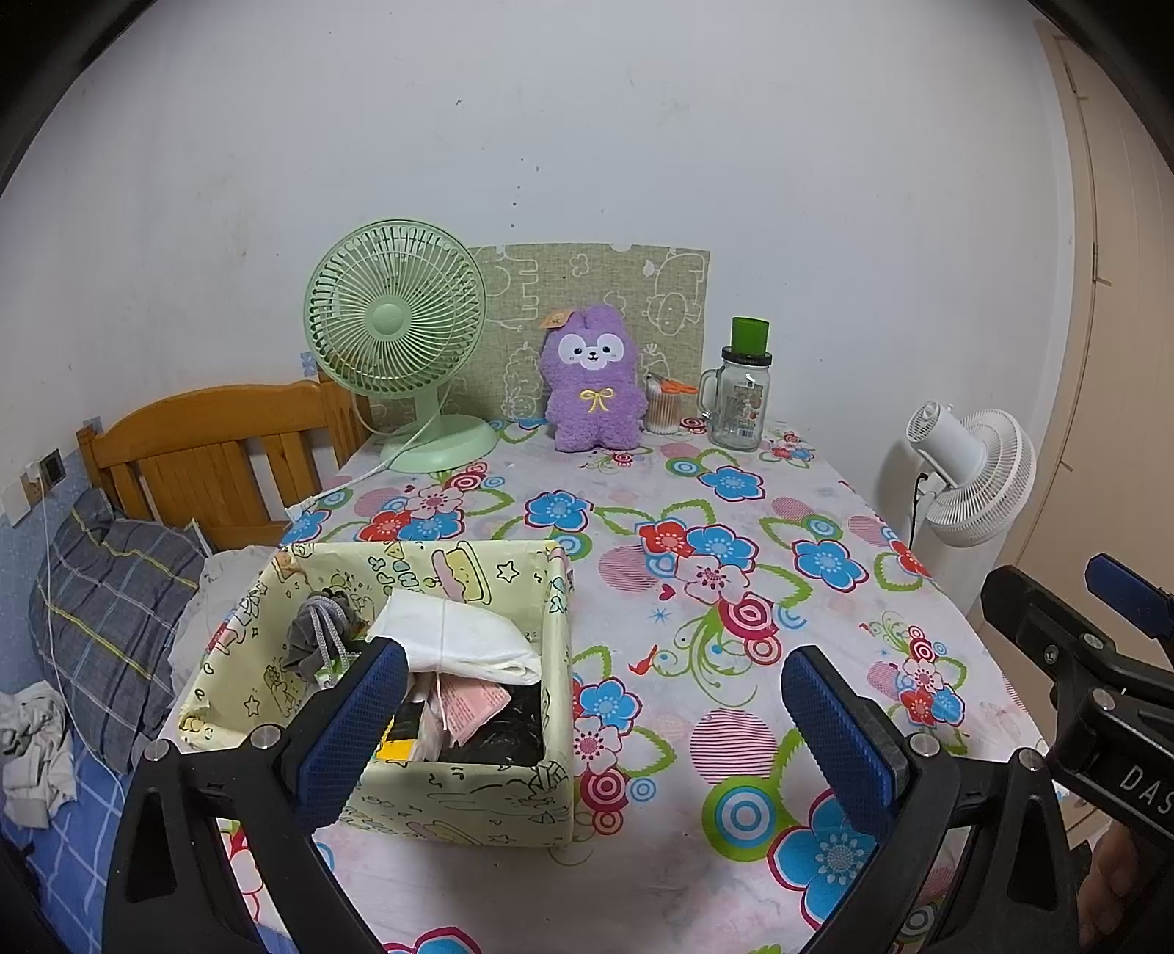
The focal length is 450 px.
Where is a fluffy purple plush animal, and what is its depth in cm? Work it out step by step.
Position in the image: (596, 405)
Edges: (549, 385), (634, 374)
Apparent size = √((634 − 549)² + (385 − 374)²) = 86 px
True size ≈ 12.1 cm
Distance from the camera = focal length × true size / apparent size = 450 × 12.1 / 86 = 63.3 cm
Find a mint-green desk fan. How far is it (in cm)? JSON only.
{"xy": [397, 296], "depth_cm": 41.7}
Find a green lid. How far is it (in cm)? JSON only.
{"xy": [748, 339], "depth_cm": 56.0}
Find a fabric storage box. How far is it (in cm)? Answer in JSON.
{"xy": [242, 690], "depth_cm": 18.5}
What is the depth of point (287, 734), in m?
0.062
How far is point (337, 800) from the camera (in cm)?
6.3
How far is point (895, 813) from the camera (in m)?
0.050
